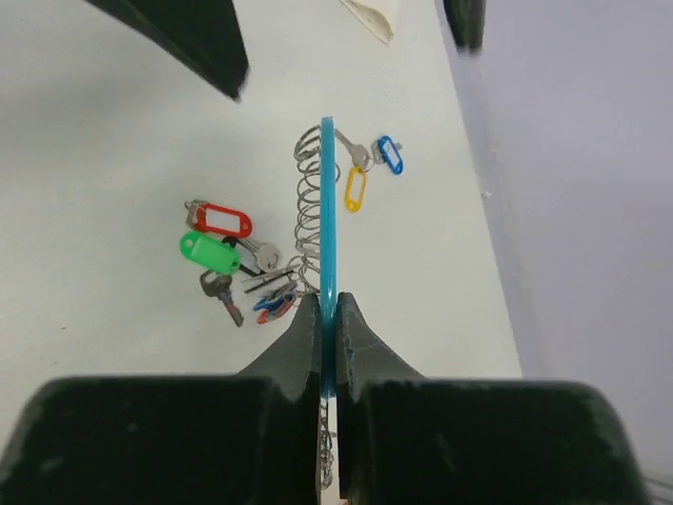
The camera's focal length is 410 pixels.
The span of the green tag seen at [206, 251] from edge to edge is 2 cm.
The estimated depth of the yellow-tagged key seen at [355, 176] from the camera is 43 cm.
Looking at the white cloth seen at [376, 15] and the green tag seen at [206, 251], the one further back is the white cloth.
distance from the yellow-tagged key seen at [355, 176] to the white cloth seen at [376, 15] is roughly 18 cm
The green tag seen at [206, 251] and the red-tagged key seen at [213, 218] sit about 3 cm from each other.
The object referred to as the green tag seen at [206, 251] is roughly 5 cm long.
